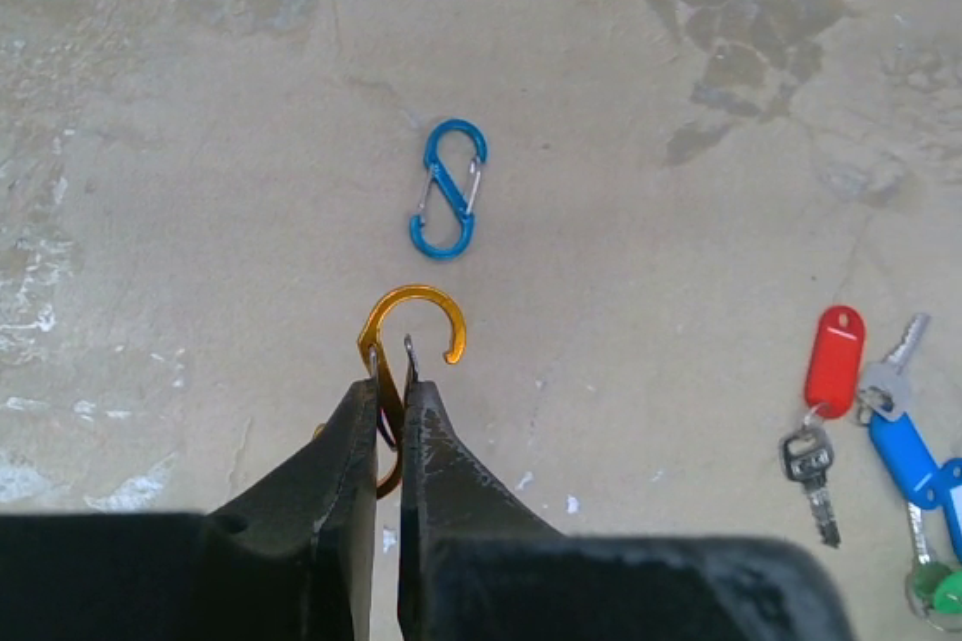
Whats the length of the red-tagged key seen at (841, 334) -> Around 4.8 cm.
